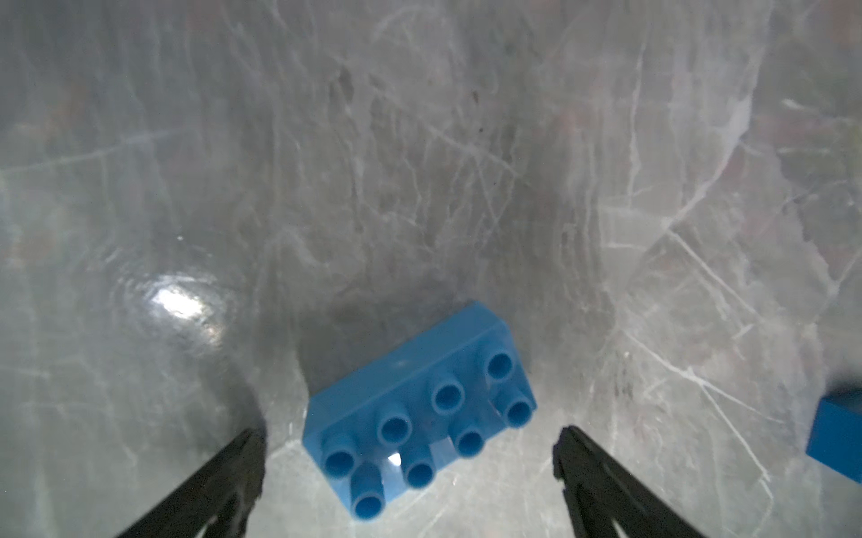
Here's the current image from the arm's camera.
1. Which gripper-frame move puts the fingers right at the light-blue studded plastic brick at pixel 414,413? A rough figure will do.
1 mm left, 14 mm up and 2 mm back to reach the light-blue studded plastic brick at pixel 414,413.
